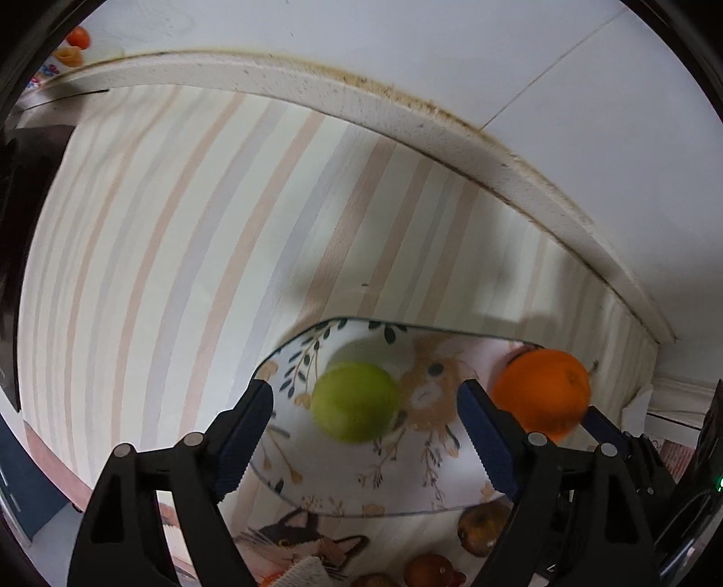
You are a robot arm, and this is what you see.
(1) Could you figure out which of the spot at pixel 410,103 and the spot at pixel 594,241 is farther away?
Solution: The spot at pixel 594,241.
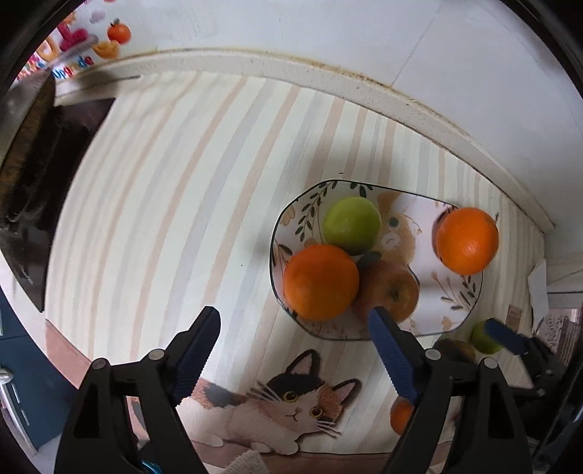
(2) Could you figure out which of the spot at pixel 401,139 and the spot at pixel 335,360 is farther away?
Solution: The spot at pixel 401,139.
